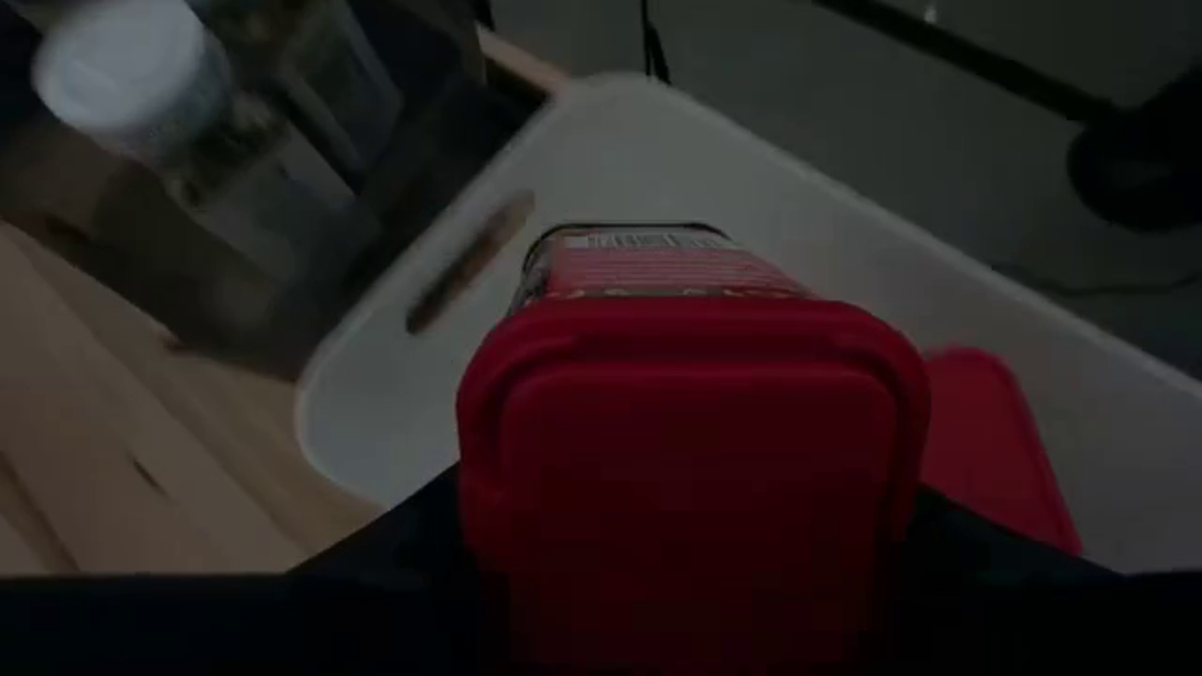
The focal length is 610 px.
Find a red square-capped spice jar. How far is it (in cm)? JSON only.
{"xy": [695, 404], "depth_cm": 5.9}
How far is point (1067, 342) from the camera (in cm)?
14.3
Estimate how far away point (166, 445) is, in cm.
24.9
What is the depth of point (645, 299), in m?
0.063
